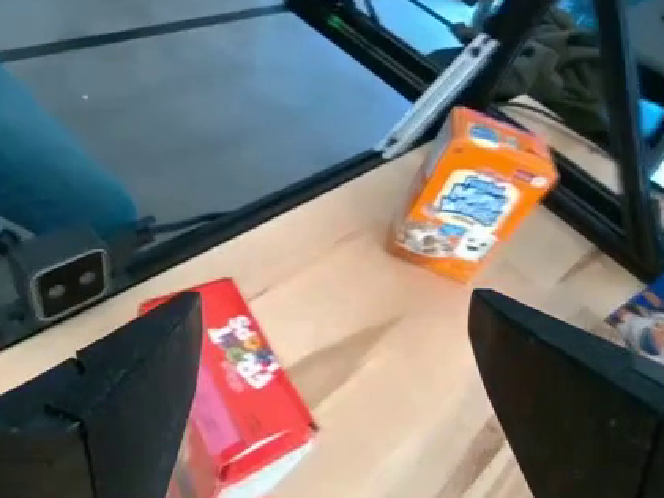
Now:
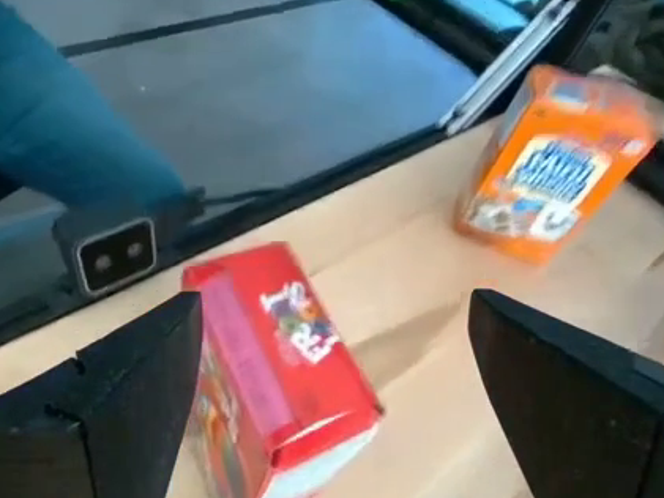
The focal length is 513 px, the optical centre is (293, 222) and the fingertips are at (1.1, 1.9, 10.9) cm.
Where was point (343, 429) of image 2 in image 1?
[282, 445]
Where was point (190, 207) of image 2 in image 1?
[140, 234]
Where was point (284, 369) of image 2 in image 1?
[230, 395]
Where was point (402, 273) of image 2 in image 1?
[340, 293]
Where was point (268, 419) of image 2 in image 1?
[218, 440]
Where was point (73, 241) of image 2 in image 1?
[29, 271]
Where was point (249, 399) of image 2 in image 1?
[201, 422]
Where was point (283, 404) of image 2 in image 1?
[230, 426]
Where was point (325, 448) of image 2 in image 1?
[267, 463]
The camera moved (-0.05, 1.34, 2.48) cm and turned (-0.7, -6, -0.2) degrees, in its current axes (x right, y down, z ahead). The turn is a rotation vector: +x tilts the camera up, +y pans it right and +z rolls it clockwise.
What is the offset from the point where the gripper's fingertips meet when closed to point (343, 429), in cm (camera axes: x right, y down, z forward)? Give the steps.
Match in image 1: (282, 445)
Lens distortion: small
Without the rotation = (282, 445) rotated by (0.7, 6, 0.2) degrees = (335, 438)
Shift in y = 438 - 429 = 9 px, too small to triangulate
Estimated depth ≈ 15.1 cm
Right of the camera = (x - centre x) × depth / focal length = (343 - 293) × 15.1 / 513 = 1.5 cm
Down from the camera = (y - centre y) × depth / focal length = (429 - 222) × 15.1 / 513 = 6.1 cm
Offset = (right, down, depth) - fingertips = (1.5, 6.1, 15.1) - (1.1, 1.9, 10.9) = (0.4, 4.2, 4.2) cm
Would closing now pinch that exact spot? no
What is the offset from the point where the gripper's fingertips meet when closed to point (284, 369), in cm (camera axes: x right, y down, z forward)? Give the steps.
Match in image 1: (230, 395)
Lens distortion: small
Without the rotation = (230, 395) rotated by (0.7, 6, 0.2) degrees = (284, 387)
Shift in y = 387 - 369 = 18 px
Pixels from centre = 387 - 222 = 165 px
Depth = (focal length × move down - pixels from centre × move ahead) / shift = (513 × 1.34 - 165 × 2.48) / 18 = (687.42 - 409.2) / 18 = 278.22 / 18 = 15.5 cm
Right of the camera = (x - centre x) × depth / focal length = (284 - 293) × 15.5 / 513 = -0.3 cm
Down from the camera = (y - centre y) × depth / focal length = (369 - 222) × 15.5 / 513 = 4.4 cm
Offset = (right, down, depth) - fingertips = (-0.3, 4.4, 15.5) - (1.1, 1.9, 10.9) = (-1.4, 2.5, 4.6) cm
Would closing now pinch that exact spot? no
